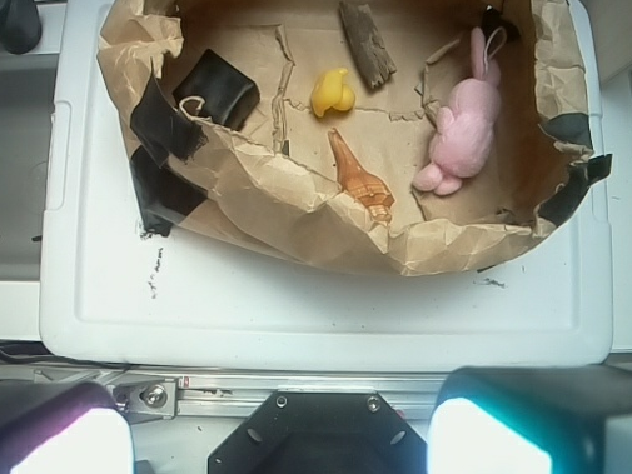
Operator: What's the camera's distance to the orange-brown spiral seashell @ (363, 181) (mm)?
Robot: Roughly 275 mm.
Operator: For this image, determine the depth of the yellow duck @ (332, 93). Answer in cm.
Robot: Close to 28 cm.
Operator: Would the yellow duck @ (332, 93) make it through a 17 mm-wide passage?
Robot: no
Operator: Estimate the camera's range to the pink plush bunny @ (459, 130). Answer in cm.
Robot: It's 26 cm away.
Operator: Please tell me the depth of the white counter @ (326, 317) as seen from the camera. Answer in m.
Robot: 0.29 m.
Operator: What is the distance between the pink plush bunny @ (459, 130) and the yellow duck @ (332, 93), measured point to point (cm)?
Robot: Around 9 cm, point to point.
